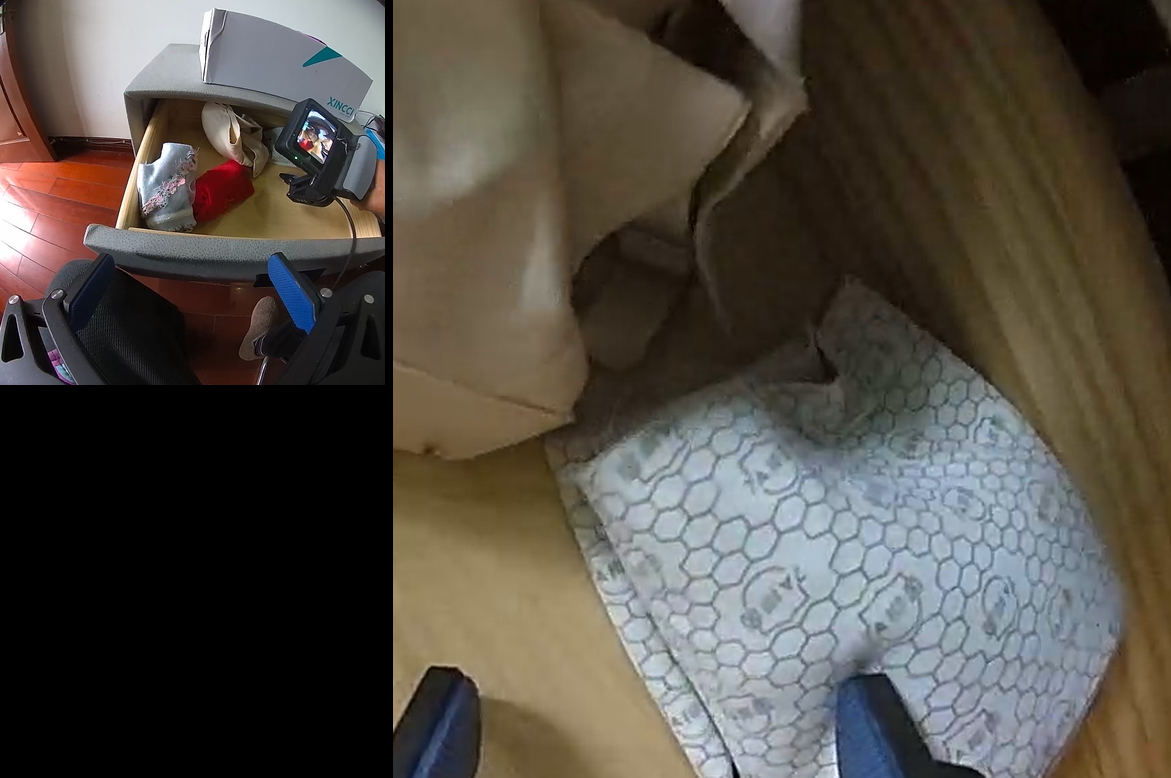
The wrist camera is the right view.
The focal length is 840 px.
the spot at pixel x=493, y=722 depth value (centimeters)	10.9
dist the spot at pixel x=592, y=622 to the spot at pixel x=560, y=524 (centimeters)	1.6
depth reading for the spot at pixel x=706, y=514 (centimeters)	11.3
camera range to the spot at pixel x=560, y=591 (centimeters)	12.0
